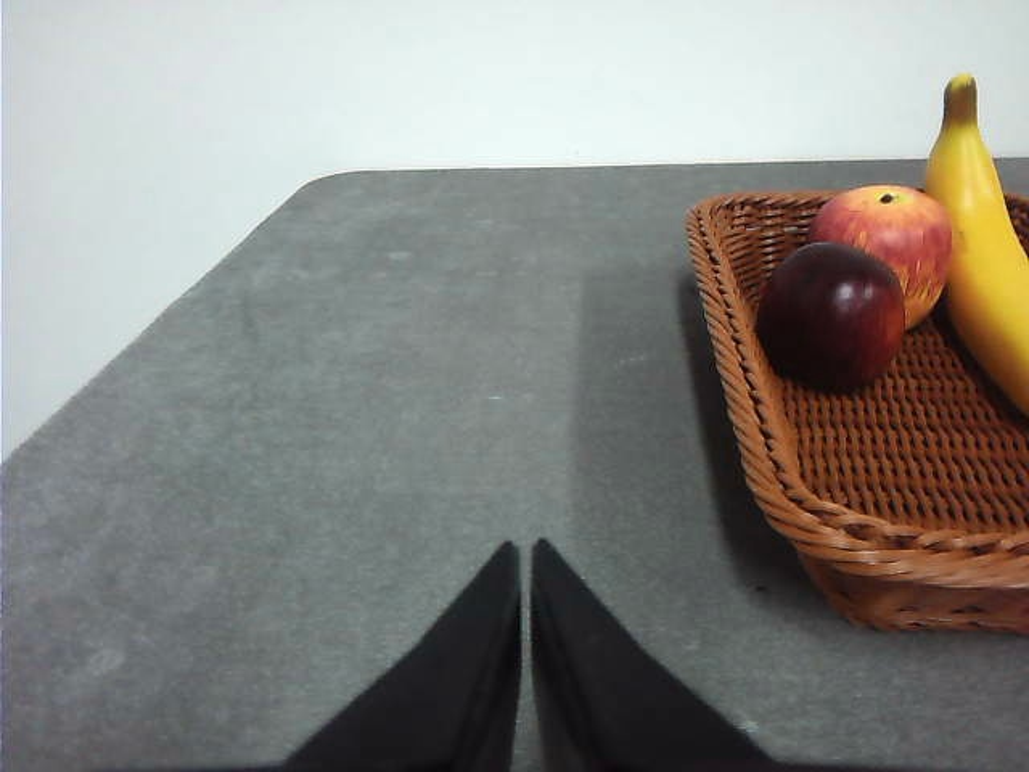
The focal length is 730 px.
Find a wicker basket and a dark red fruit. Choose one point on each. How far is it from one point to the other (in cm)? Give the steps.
Wicker basket: at (894, 483), depth ≈ 29.1 cm
Dark red fruit: at (830, 312), depth ≈ 31.8 cm
Offset in the image plane ≈ 7.2 cm
Depth offset = 31.8 - 29.1 = 2.7 cm
Total distance = √(offset in the image plane² + depth offset²) = √(7.2² + 2.7²) = 7.7 cm
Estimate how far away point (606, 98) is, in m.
0.67
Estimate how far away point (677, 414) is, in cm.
35.3
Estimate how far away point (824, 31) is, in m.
0.64
